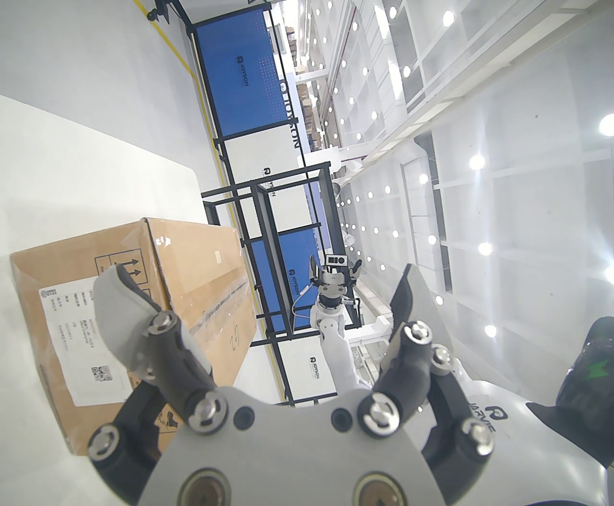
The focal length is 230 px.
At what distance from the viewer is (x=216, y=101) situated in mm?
2865

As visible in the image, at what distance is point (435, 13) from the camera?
3.13 metres

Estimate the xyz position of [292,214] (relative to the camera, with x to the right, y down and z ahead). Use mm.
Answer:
(-16, -581, 3157)

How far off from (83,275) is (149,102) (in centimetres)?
209.1

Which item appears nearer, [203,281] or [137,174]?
[203,281]

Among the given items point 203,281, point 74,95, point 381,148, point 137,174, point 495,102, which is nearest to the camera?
point 203,281

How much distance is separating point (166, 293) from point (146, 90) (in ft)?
7.13

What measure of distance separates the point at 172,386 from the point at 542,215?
14.189 feet

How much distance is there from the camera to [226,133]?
9.742 feet

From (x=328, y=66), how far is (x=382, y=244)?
4.67m

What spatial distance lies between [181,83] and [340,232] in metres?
2.52

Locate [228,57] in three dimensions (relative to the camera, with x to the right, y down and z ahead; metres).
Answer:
(-0.815, -2.489, 2.735)

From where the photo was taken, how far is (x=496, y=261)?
3.63 m

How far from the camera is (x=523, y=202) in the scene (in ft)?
9.99

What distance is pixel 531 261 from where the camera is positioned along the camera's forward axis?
10.017 ft

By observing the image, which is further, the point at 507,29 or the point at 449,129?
the point at 449,129

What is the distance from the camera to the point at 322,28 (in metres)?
4.44

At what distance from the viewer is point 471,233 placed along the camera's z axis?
4.00 metres

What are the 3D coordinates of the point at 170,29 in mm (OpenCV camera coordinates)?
(-1300, -2410, 2228)

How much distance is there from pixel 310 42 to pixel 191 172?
230.73 inches

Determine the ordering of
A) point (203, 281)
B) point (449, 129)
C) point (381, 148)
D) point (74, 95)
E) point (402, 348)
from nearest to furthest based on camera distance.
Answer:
point (402, 348)
point (203, 281)
point (74, 95)
point (449, 129)
point (381, 148)

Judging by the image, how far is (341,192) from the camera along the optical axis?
23.123 feet

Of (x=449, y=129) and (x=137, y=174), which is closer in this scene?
(x=137, y=174)
